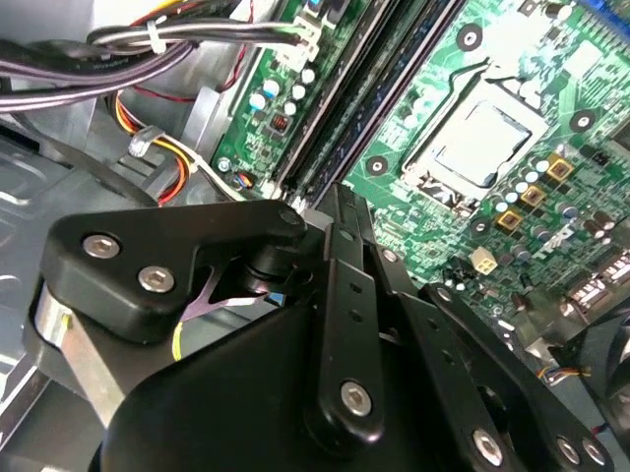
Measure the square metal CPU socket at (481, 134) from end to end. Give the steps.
Actual size ≈ 5.6 cm
Opposite edges: (452, 189), (507, 89)
Apparent size = sqrt((507 - 452)^2 + (189 - 89)^2) = 114 px
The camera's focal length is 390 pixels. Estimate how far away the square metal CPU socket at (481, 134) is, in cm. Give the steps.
Distance = focal length * actual size / apparent size = 390 * 5.6 / 114 = 19.2 cm
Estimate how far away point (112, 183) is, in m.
0.16
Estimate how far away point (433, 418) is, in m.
0.07
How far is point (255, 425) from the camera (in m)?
0.06
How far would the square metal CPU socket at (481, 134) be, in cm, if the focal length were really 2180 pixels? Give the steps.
Distance = focal length * actual size / apparent size = 2180 * 5.6 / 114 = 107.1 cm
